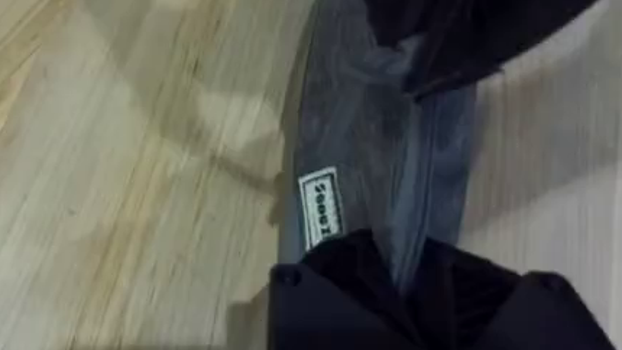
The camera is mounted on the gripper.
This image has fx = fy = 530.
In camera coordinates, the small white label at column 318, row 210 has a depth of 21.6 centimetres.
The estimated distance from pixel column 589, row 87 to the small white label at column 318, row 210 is 20.2 centimetres.
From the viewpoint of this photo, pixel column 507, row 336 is 14.2 centimetres away.
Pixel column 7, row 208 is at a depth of 24.1 centimetres.
